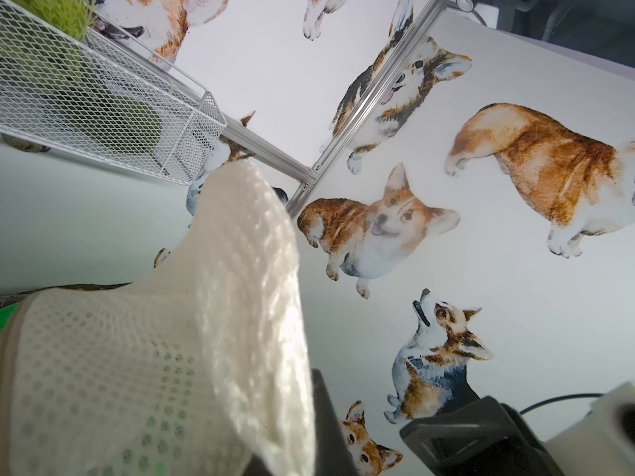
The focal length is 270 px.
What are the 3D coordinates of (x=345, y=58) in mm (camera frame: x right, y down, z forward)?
(62, -389, 612)

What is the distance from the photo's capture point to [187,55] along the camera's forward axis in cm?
39.7

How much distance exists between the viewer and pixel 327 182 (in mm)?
800

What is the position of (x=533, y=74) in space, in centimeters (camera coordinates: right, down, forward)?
(46.0, -32.8, 58.6)

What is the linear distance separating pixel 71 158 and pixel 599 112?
926 mm

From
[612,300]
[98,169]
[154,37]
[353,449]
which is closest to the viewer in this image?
[154,37]

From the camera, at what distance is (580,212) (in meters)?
0.53

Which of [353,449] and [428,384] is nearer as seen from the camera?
[428,384]

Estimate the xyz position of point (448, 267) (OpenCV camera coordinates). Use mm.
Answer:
(301, 64, 636)

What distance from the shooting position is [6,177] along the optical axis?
341mm

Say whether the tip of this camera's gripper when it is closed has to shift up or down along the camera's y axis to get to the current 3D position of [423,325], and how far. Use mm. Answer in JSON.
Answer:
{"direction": "down", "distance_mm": 145}

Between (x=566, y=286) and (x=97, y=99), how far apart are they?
78.3 cm

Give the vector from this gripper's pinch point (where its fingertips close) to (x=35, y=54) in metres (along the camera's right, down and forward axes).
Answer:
(-0.228, -0.191, 0.108)

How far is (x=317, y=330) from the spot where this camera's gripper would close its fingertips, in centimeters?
71.7

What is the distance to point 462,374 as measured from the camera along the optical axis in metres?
0.61

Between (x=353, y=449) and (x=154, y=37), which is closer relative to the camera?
(x=154, y=37)

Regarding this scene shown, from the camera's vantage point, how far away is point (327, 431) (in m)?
0.07

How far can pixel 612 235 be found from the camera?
0.51 metres

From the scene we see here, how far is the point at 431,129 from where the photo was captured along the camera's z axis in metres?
0.67

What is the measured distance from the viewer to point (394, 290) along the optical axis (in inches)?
27.13

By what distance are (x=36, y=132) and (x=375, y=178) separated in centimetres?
65.5

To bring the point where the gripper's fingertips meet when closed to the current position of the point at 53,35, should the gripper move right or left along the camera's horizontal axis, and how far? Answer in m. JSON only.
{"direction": "left", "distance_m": 0.206}

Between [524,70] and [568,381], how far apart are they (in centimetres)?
59.3

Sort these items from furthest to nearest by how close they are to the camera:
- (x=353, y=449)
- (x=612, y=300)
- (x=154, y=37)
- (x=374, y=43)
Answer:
(x=353, y=449) > (x=374, y=43) > (x=612, y=300) > (x=154, y=37)

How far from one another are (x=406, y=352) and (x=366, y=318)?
0.12m

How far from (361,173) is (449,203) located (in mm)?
238

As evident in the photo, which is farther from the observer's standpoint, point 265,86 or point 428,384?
point 428,384
